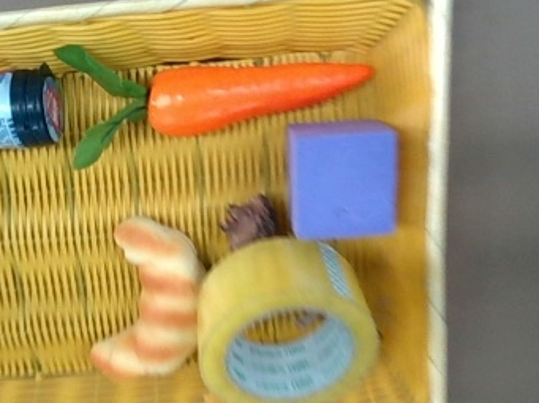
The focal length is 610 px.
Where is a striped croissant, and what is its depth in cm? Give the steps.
Position in the image: (157, 343)
Edges: (138, 375), (167, 227)
Size in the image = √((167 − 138)² + (375 − 227)²) = 151 px
Actual size ≈ 10.5 cm
Depth = focal length × actual size ÷ size in the image = 610 × 10.5 ÷ 151 = 42.4 cm
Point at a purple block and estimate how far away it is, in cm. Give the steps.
Position in the image: (343, 161)
Edges: (341, 123), (346, 238)
Size in the image = √((346 − 341)² + (238 − 123)²) = 115 px
Actual size ≈ 6.8 cm
Depth = focal length × actual size ÷ size in the image = 610 × 6.8 ÷ 115 = 36.1 cm
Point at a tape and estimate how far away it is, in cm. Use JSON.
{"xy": [286, 331], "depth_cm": 44.0}
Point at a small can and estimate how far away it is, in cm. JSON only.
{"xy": [10, 109], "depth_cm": 35.6}
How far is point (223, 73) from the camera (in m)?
0.373
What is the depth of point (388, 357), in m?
0.430
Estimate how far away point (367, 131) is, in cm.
35.2
